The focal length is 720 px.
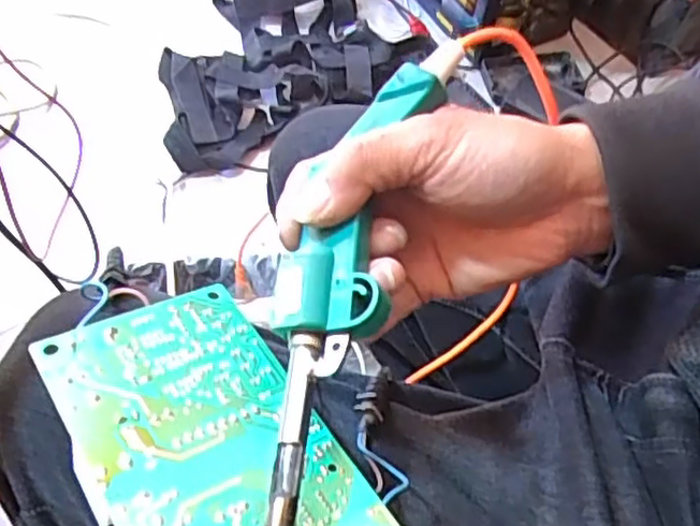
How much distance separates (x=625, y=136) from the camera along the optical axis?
0.299 metres

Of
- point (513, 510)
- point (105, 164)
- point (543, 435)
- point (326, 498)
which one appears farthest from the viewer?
point (105, 164)

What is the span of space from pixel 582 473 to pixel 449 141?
167mm

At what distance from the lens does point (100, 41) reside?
3.664ft

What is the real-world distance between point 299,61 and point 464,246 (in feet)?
2.600

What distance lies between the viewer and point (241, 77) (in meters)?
1.034

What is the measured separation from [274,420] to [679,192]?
0.635 feet

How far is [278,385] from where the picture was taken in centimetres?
30.8

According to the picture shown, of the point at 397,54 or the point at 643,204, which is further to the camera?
the point at 397,54

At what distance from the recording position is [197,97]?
0.992 m

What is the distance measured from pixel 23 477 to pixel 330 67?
844mm

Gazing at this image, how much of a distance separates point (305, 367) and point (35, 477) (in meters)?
0.159

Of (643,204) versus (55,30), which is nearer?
(643,204)

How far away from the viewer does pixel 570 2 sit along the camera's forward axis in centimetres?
114.6

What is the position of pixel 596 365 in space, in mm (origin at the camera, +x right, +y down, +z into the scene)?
(133, 55, 387)

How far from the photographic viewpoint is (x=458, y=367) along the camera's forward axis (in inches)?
19.60

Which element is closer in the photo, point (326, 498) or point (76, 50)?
point (326, 498)

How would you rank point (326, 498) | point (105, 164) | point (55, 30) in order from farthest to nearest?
point (55, 30) → point (105, 164) → point (326, 498)

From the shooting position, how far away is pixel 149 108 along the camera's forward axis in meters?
1.046

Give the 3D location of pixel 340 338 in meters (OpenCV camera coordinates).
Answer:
(-0.004, 0.029, 0.276)

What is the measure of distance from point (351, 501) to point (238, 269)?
1.871 ft

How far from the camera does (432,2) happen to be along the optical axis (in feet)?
3.963

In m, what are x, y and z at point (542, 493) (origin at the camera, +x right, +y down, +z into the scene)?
(0.089, 0.107, 0.331)
